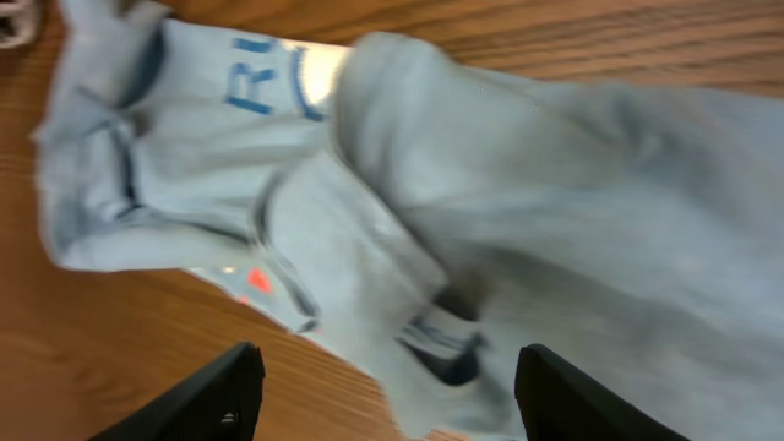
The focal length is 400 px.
- Am I to the right of the fabric located at (570, 201), meaning I should slide left?
= no
- how much further does the gripper need to advance to be level with the fabric located at (570, 201)
(in inches)
= 3.4
